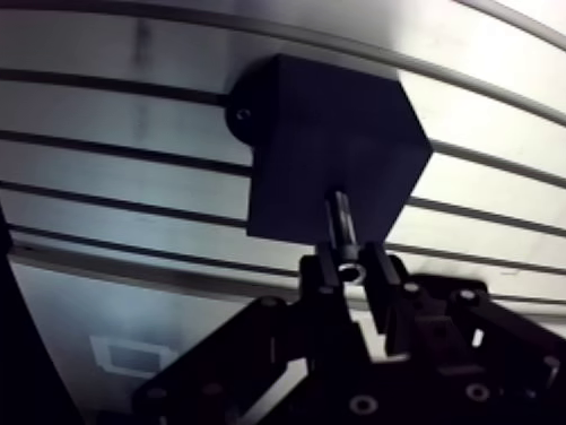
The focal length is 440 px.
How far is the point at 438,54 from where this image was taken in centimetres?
22.6

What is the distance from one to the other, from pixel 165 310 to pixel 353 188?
245mm

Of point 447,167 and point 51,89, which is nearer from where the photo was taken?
point 51,89

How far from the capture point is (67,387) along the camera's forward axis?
533 mm

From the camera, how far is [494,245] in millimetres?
343

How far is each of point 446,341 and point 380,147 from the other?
0.108m

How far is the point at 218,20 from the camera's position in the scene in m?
0.217

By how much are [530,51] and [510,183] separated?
0.108 m

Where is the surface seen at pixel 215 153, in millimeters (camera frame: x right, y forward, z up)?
(-43, 275, 38)

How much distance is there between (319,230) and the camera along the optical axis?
22.3 centimetres

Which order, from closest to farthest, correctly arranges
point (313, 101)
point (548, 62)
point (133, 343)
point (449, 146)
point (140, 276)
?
1. point (313, 101)
2. point (548, 62)
3. point (449, 146)
4. point (140, 276)
5. point (133, 343)

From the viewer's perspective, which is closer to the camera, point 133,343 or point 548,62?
point 548,62

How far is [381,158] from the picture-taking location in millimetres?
194

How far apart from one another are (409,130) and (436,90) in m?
0.063

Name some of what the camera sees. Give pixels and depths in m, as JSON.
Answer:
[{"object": "black block", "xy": [329, 141], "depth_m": 0.187}]

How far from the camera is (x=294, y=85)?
0.204 metres

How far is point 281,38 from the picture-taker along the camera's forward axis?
0.222 metres

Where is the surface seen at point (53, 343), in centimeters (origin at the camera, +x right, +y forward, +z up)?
(-26.4, 43.4, -15.1)
